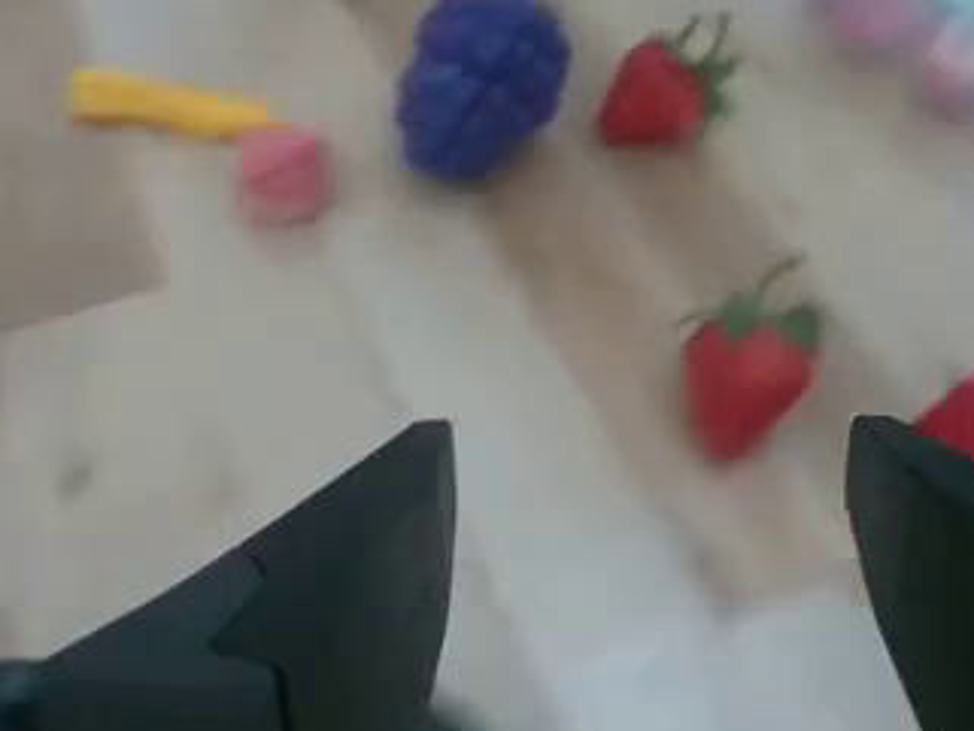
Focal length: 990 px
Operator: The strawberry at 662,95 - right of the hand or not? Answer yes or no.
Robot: yes
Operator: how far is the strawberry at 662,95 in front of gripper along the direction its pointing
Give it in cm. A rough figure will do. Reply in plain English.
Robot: The strawberry at 662,95 lies ahead of the gripper tips, along the gripper axis, by 22 centimeters.
